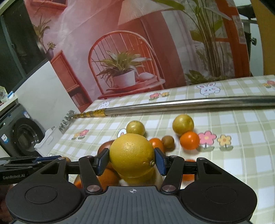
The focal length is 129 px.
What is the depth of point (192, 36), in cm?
48.6
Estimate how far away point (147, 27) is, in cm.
52.1
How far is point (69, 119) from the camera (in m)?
0.700
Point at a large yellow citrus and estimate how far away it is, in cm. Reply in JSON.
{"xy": [132, 155], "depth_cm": 12.2}
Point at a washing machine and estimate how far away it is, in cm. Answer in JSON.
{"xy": [22, 135], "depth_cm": 114.6}
